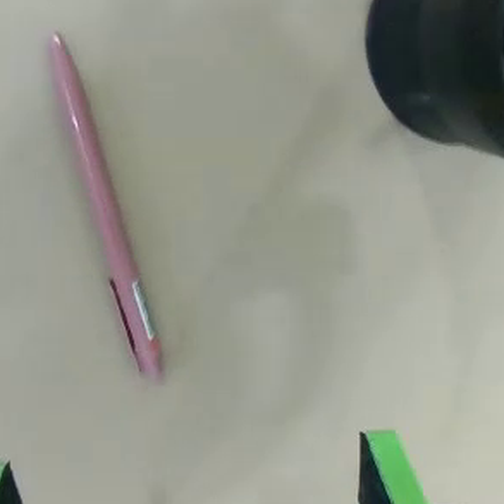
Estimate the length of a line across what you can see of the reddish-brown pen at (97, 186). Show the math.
Real span ≈ 14.4 cm
Endpoints: (54, 35), (153, 377)
Span in pixels = sqrt((153 - 54)^2 + (377 - 35)^2) = 356 px
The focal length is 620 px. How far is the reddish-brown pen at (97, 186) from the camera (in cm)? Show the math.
Depth = focal length * real span / span in pixels = 620 * 14.4 / 356 = 25.1 cm
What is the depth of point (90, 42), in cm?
21.9
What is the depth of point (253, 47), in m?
0.224
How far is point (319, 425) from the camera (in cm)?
28.3
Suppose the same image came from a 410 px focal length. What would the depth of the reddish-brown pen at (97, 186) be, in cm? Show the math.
Depth = focal length * real span / span in pixels = 410 * 14.4 / 356 = 16.6 cm
